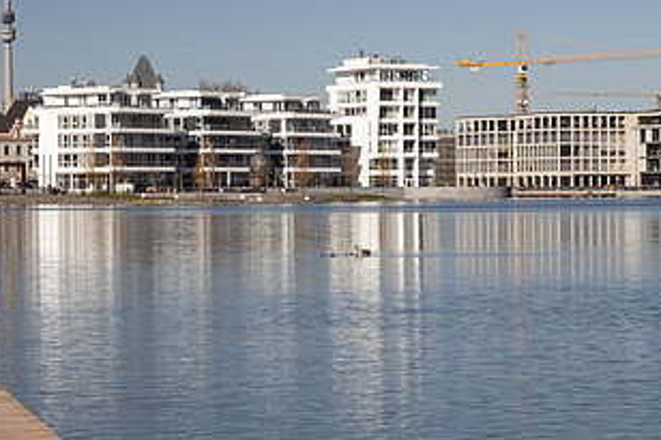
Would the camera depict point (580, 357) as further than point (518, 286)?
No

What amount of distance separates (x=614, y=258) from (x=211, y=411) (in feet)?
180

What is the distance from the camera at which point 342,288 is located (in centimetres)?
5525

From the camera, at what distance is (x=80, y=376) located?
2980 cm

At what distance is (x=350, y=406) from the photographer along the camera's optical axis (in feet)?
85.6

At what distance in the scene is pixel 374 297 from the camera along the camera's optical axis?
168 ft

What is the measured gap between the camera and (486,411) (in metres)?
25.5

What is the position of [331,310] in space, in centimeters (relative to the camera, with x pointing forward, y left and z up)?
(4594, -3, -273)

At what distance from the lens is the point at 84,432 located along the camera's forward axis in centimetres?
2319

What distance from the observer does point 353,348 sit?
35.3 meters

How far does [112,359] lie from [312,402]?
7.77 metres

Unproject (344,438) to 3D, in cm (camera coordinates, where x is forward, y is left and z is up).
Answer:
(2272, -21, -328)

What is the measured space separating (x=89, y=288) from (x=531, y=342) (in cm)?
2222

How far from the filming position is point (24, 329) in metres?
39.7

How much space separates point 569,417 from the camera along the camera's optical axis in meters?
24.7

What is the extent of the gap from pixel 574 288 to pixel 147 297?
16.0 metres

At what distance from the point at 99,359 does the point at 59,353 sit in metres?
1.67

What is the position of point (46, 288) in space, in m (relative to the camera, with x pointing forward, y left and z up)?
(54.49, 10.20, -2.47)

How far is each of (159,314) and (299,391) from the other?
16760 millimetres

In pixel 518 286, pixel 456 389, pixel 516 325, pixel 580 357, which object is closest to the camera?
pixel 456 389

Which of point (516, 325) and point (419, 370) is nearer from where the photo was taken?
point (419, 370)

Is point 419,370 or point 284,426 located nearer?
point 284,426

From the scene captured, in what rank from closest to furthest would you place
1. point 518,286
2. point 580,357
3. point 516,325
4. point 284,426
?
point 284,426 → point 580,357 → point 516,325 → point 518,286
